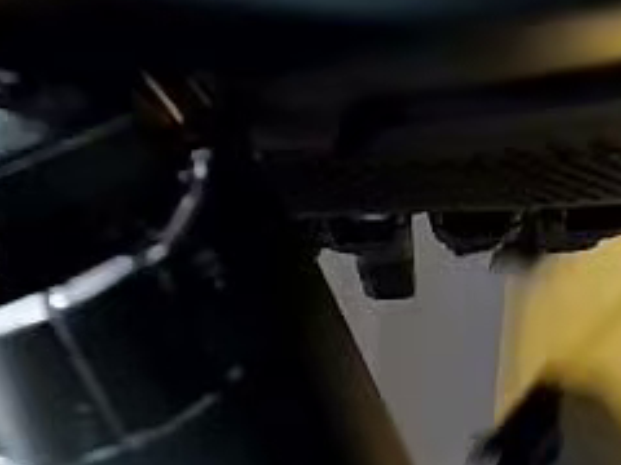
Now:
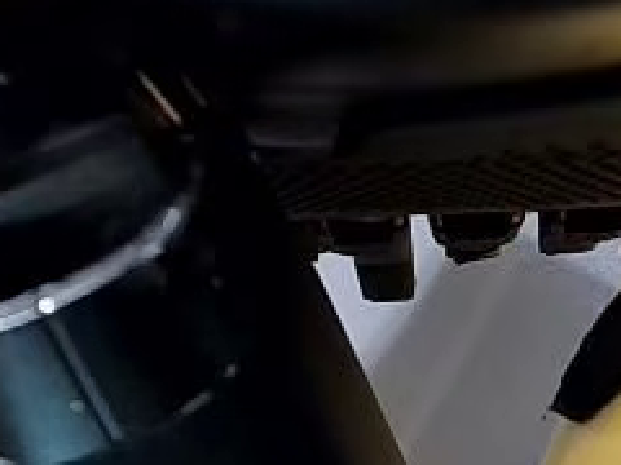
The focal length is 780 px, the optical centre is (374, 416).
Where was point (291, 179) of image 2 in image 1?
on the gripper
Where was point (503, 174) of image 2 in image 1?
on the gripper
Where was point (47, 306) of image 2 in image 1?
on the gripper
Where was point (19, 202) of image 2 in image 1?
on the gripper
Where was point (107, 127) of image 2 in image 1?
on the gripper
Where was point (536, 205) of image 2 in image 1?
on the gripper
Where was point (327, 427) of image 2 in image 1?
on the gripper
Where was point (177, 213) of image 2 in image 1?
on the gripper
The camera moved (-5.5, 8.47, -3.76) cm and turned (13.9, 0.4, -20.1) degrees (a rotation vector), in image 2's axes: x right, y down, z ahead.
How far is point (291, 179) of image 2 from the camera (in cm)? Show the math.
Match in image 1: it moves with the camera, so can't triangulate
Depth ≈ 7.0 cm
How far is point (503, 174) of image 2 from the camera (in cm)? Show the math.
Match in image 1: it moves with the camera, so can't triangulate
Depth ≈ 7.1 cm
